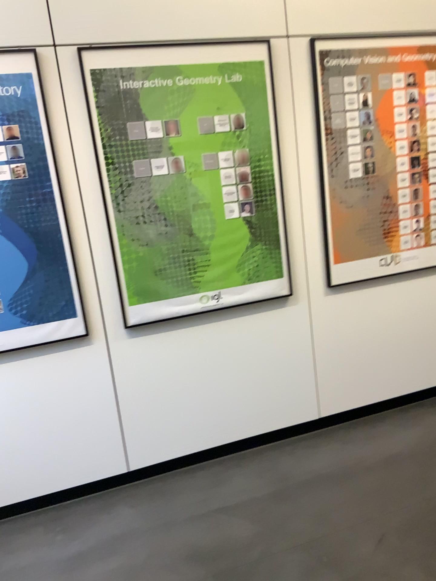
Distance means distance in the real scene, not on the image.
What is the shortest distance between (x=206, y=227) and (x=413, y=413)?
1.66 metres

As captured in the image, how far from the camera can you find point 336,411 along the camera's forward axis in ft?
9.37

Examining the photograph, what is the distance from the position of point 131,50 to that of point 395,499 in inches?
91.8

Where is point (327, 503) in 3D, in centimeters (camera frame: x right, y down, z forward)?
(49, 99, 217)

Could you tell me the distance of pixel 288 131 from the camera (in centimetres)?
247

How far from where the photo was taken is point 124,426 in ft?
8.15

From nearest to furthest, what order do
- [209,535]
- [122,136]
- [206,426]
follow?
[209,535], [122,136], [206,426]

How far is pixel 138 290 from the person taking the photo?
2369 mm

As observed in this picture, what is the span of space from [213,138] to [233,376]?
1.25 m

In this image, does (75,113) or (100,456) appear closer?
(75,113)

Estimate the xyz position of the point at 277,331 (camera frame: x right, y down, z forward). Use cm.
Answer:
(33, 26, 265)

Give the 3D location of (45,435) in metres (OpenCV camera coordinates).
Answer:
(-0.84, 0.74, 2.37)

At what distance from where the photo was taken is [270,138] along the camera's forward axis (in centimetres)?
244

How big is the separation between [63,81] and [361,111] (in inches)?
59.1

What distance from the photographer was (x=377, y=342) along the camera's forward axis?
9.38 feet

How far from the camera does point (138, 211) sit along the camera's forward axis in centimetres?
231

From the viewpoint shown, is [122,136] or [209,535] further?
[122,136]

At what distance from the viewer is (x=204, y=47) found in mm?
2268

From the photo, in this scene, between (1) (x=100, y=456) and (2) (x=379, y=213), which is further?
(2) (x=379, y=213)

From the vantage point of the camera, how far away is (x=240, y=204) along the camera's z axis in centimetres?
244

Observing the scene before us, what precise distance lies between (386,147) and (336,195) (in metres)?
0.38

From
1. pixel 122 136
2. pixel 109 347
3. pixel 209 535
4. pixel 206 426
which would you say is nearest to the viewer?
pixel 209 535

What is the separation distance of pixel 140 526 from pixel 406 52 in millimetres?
2717
